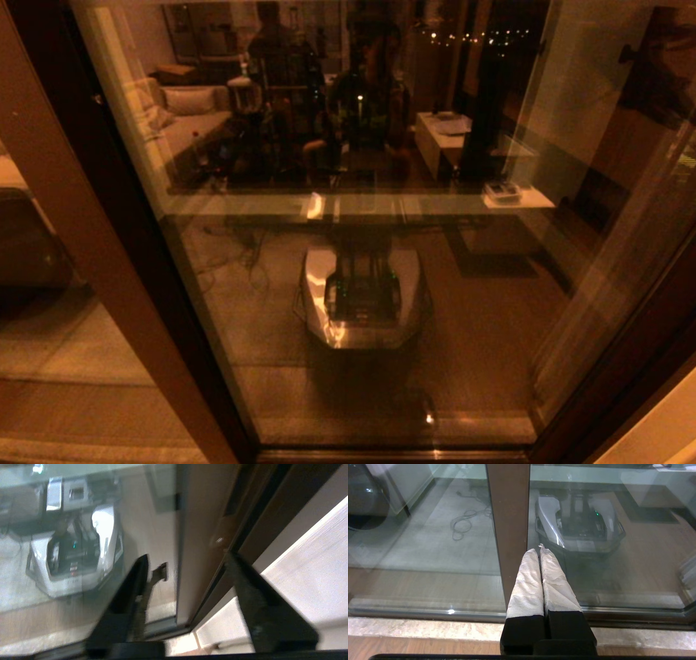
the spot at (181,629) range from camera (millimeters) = 1172
